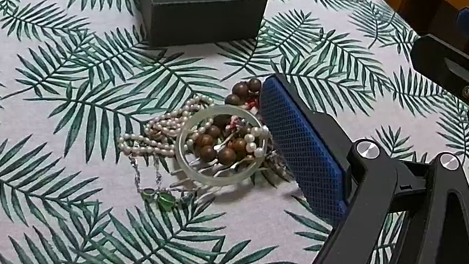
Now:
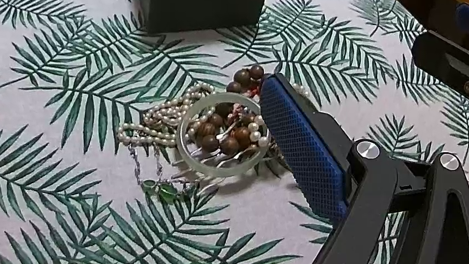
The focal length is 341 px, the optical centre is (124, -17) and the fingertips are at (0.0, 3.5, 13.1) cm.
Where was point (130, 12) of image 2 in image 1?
[132, 25]
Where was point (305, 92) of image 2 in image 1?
[303, 101]
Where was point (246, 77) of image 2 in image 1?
[244, 89]
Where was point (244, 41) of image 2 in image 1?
[244, 54]
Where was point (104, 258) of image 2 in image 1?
[104, 263]
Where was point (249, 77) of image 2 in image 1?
[247, 89]
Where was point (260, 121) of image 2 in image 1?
[257, 131]
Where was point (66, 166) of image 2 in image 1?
[69, 175]
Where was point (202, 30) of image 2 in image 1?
[202, 44]
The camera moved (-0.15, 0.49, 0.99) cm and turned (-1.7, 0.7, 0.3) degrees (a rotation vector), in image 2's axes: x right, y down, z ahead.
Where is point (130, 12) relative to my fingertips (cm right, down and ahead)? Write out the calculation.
Match in image 1: (132, 25)
Lens distortion: small
Corrected for the turn = (132, 25) rotated by (1.7, -0.7, -0.3) degrees = (128, 15)
Shift in y = 15 - 12 = 3 px, too small to triangulate
Depth: about 38.2 cm
Right of the camera = (x - centre x) * depth / focal length = (130 - 124) * 38.2 / 341 = 0.7 cm
Down from the camera = (y - centre y) * depth / focal length = (12 - (-17)) * 38.2 / 341 = 3.2 cm
From the fingertips = (right, down, depth) - fingertips = (0.7, 3.2, 38.2) - (0.0, 3.5, 13.1) = (0.7, -0.3, 25.1) cm
Between the fingers? no
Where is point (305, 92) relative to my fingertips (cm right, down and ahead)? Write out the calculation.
Match in image 1: (303, 101)
Lens distortion: too large to triangulate
Depth: about 27.0 cm
Right of the camera: about 16.6 cm
Down from the camera: about 10.0 cm
From the fingertips = (right, down, depth) - fingertips = (16.6, 10.0, 27.0) - (0.0, 3.5, 13.1) = (16.6, 6.5, 13.9) cm
Between the fingers? no
